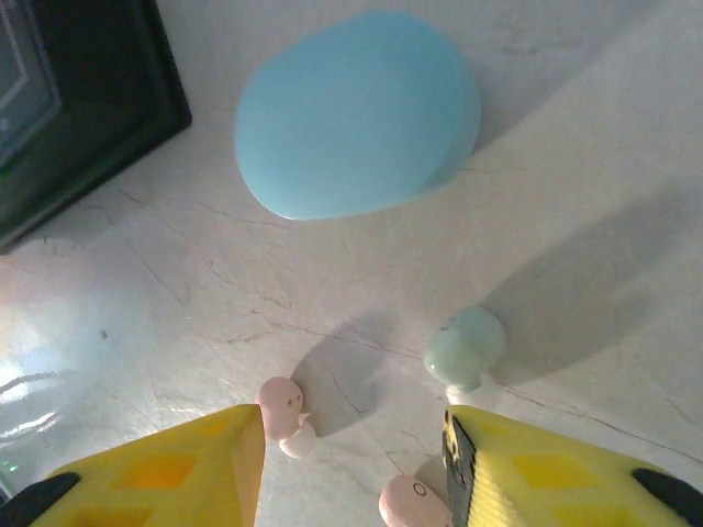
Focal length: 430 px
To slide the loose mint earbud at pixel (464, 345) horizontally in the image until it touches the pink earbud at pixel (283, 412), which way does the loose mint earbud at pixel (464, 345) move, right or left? left
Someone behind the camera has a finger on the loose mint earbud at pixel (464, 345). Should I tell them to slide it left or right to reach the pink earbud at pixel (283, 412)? left
